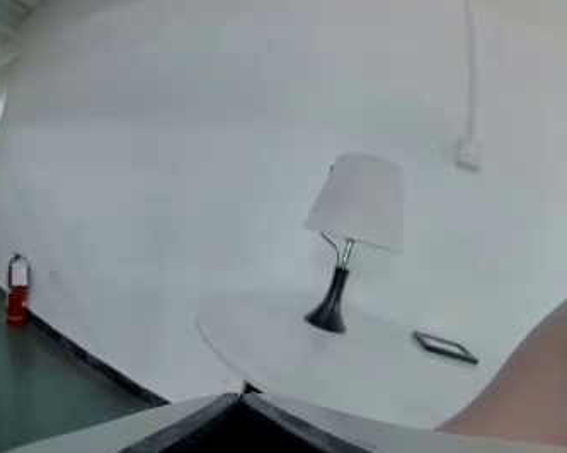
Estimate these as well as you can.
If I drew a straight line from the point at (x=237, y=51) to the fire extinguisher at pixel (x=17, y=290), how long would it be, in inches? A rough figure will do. roughly 69 inches
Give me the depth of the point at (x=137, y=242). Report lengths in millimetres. roughly 968 millimetres
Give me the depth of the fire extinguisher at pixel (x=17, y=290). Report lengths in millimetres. roughly 1008 millimetres
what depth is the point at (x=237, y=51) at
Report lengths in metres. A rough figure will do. roughly 0.96 metres
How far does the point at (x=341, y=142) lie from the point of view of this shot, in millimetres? roughly 861 millimetres
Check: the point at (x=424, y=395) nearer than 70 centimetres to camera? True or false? true
